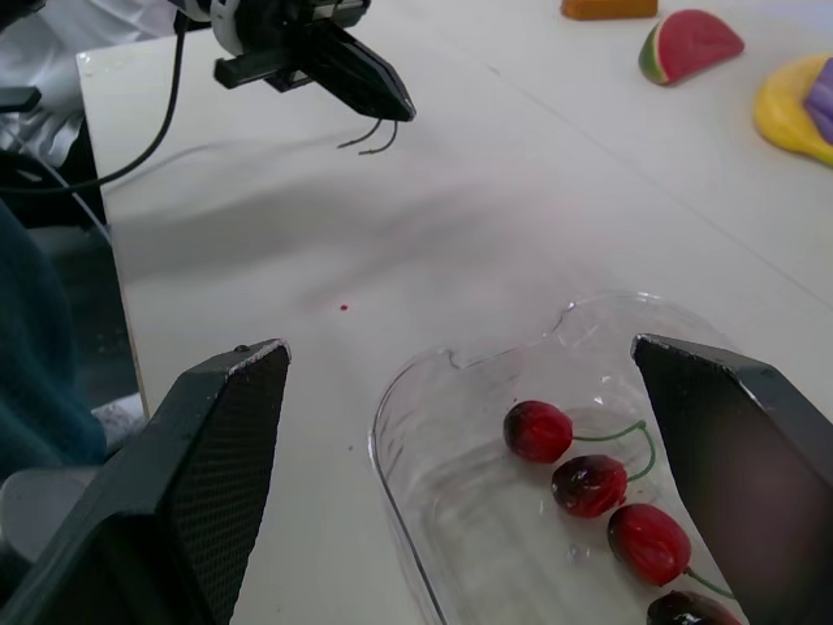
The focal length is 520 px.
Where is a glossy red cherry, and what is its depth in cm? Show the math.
Pixel: (648, 541)
Endpoints: (627, 564), (672, 519)
Apparent size = √((672 - 627)² + (564 - 519)²) = 64 px
True size ≈ 2.5 cm
Depth = focal length · true size / apparent size = 520 · 2.5 / 64 = 20.3 cm
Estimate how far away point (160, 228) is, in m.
0.377
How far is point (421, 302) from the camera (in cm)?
32.1
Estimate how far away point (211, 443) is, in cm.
6.5
